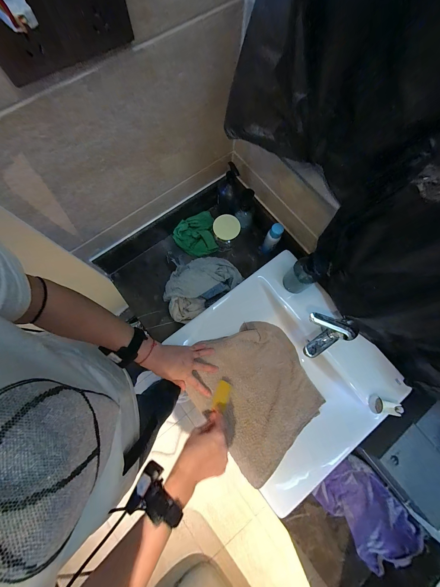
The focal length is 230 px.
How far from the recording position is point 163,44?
1.202ft

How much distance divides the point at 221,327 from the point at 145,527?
0.396 meters

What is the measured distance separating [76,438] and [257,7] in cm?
53.4

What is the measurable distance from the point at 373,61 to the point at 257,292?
45.8 centimetres

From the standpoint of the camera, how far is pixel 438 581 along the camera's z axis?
1.621ft

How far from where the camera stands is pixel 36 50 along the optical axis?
0.263 meters

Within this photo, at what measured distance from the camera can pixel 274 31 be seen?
0.292 m

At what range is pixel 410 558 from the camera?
21.41 inches

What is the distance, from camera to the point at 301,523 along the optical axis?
1.979 ft

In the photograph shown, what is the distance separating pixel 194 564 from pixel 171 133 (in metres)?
1.838

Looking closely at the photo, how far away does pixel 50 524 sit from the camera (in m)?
0.181

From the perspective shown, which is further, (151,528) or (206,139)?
(206,139)

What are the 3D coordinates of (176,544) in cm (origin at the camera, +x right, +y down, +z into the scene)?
(-22.1, 127.1, 114.9)

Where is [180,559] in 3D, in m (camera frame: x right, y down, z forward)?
(-0.200, 1.341, 1.142)

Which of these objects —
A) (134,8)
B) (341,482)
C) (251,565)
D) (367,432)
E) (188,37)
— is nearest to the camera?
(134,8)

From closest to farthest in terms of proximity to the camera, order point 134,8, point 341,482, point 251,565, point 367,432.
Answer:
point 134,8 < point 367,432 < point 341,482 < point 251,565

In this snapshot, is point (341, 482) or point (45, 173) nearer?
point (45, 173)

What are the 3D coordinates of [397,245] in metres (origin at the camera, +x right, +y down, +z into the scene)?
(0.281, -0.076, 0.359)

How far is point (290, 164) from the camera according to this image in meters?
0.418

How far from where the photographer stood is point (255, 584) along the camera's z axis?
1.141 metres

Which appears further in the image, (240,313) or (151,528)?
(240,313)

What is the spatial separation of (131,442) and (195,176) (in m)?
0.673

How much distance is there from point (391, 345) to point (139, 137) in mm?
739
